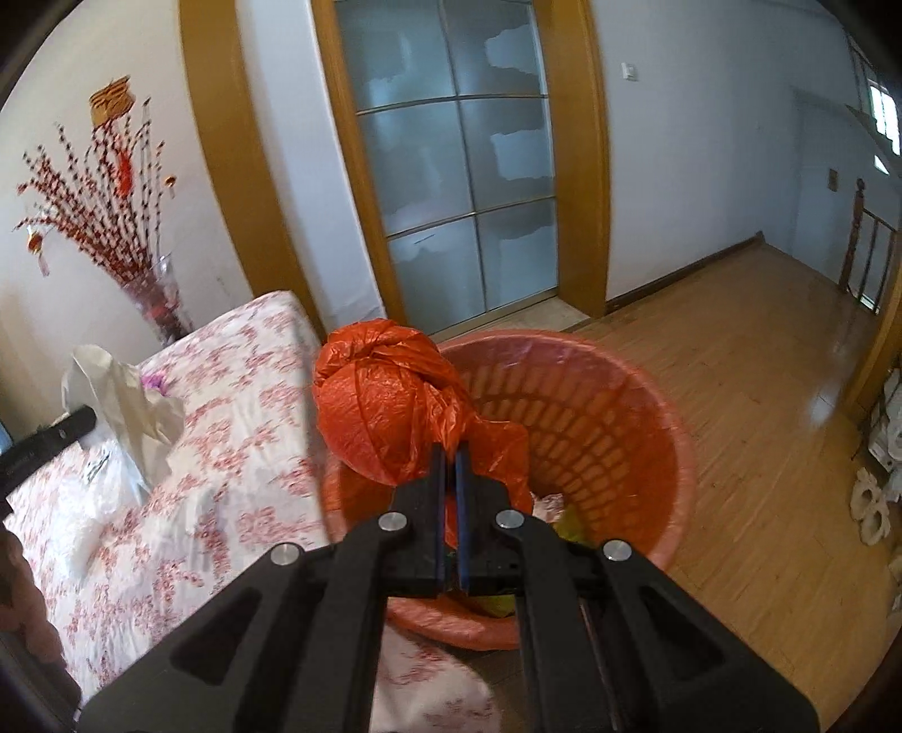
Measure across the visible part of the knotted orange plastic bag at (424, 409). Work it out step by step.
True size ≈ 8.9 cm
Opposite edges: (313, 387), (526, 430)
Apparent size = √((526 - 313)² + (430 - 387)²) = 217 px
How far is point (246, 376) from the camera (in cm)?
35.0
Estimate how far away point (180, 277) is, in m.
0.722
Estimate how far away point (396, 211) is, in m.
1.222
